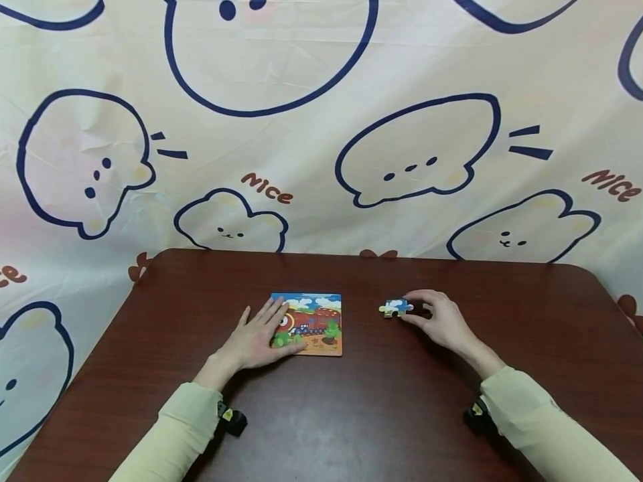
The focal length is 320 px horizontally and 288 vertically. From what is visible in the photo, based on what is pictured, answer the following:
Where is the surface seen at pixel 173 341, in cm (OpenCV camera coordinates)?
(-28.0, 21.2, 58.3)

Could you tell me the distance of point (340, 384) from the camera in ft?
1.760

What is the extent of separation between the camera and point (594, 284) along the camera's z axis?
716 mm

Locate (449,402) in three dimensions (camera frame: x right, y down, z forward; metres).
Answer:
(0.200, 0.282, 0.520)

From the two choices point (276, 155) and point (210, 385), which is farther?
point (276, 155)

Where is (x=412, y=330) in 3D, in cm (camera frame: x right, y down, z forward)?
(17.0, 18.6, 61.9)

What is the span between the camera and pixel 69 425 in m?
0.461

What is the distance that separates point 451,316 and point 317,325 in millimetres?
236

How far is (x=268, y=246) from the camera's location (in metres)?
0.757

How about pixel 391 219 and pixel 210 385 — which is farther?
pixel 391 219

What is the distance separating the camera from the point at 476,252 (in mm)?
733

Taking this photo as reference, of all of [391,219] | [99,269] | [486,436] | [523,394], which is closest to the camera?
[523,394]

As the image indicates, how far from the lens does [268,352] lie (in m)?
0.531

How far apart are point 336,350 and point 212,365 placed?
217 mm

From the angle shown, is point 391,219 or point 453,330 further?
point 391,219

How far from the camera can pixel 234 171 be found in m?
0.581

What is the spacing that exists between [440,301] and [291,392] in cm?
30.1

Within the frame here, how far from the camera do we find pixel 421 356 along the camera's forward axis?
22.92 inches

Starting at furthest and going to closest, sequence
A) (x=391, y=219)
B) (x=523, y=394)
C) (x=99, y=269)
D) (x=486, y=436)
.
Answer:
(x=391, y=219) > (x=99, y=269) > (x=486, y=436) > (x=523, y=394)

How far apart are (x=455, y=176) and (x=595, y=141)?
20.0cm

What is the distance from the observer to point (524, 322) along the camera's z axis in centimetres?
62.4

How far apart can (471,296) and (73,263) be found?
73.8cm

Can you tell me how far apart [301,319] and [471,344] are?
0.961 ft
